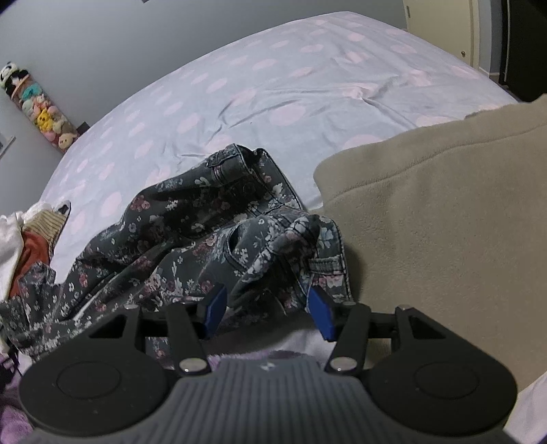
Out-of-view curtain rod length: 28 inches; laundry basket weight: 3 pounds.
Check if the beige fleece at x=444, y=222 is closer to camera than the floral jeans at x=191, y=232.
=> yes
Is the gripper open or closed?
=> The gripper is open.
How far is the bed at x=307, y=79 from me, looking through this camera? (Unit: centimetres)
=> I'd say 46.8 centimeters.
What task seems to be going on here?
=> The gripper seems to be handling or sorting laundry.
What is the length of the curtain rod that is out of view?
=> The curtain rod is 28 inches long.
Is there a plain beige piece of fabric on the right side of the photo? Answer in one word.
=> Yes
